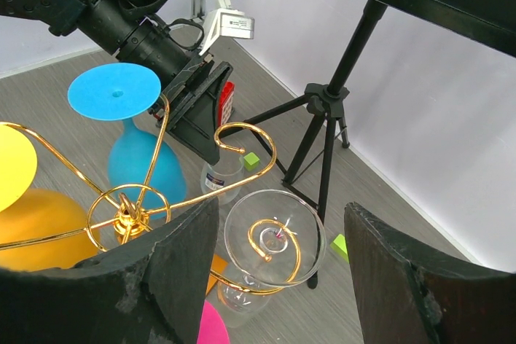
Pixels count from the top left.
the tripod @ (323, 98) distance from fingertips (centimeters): 31.0
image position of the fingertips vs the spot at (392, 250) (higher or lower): higher
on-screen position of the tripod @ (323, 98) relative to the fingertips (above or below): above
